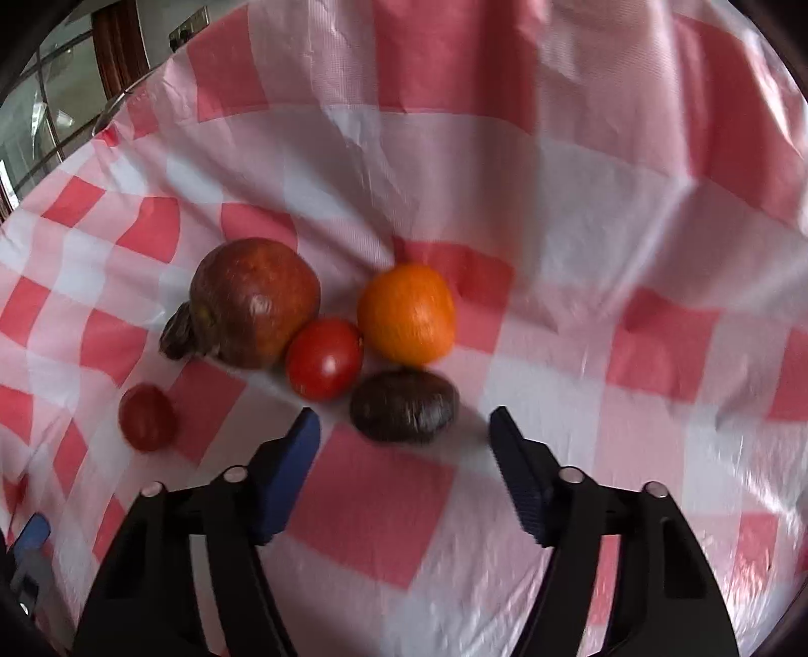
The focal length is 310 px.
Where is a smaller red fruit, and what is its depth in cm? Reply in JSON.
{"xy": [148, 416], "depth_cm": 11.2}
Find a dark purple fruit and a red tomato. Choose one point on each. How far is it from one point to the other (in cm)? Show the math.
Dark purple fruit: at (404, 407), depth ≈ 10.5 cm
Red tomato: at (323, 359), depth ≈ 12.3 cm
Gap across the image ≈ 3.6 cm
Depth gap = 12.3 - 10.5 = 1.8 cm
Total distance = √(gap across the image² + depth gap²) = √(3.6² + 1.8²) = 4.0 cm
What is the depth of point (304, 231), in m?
0.148
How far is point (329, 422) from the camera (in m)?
0.134
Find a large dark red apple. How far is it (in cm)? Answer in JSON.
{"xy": [254, 300], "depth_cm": 11.5}
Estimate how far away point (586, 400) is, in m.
0.126
